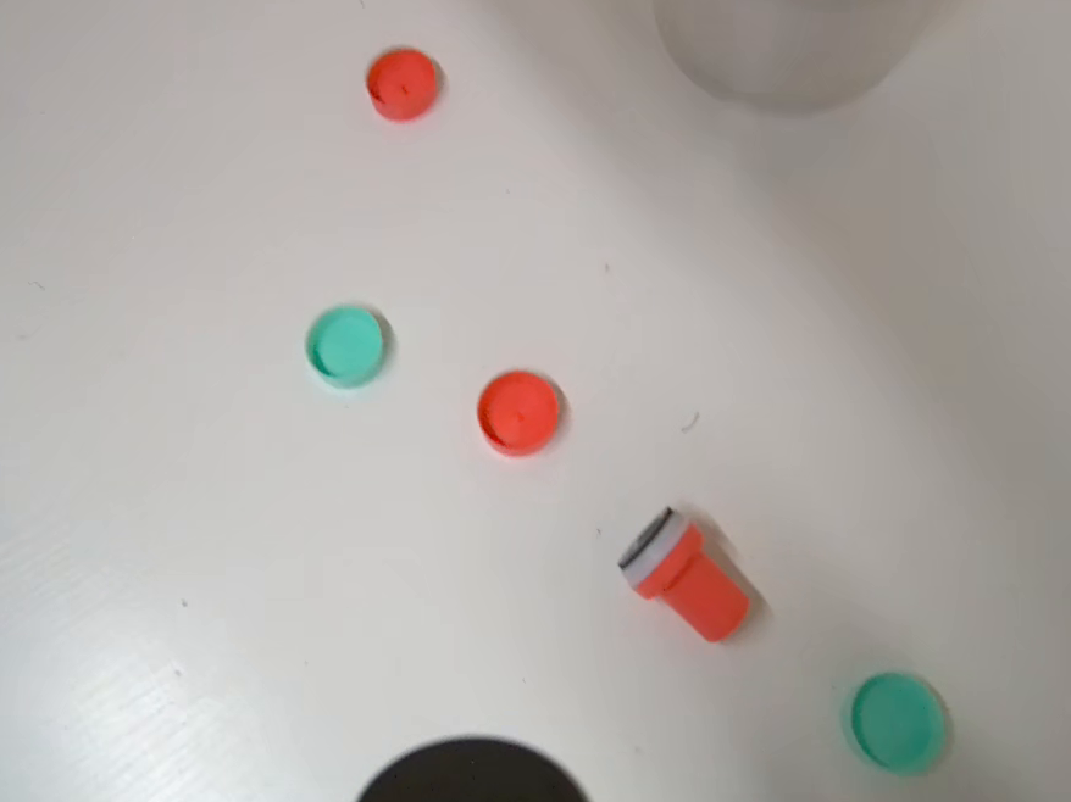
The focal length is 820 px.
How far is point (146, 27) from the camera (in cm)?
33.0
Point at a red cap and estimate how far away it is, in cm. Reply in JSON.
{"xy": [406, 81], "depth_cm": 31.6}
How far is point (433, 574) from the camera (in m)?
0.263
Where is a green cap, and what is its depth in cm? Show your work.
Position in the image: (894, 716)
Endpoints: (865, 757), (932, 689)
Size in pixels = √((932 - 865)² + (757 - 689)²) = 95 px
Real size ≈ 2.8 cm
Distance = focal length × real size / size in pixels = 820 × 2.8 / 95 = 24.2 cm
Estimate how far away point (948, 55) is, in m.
0.305
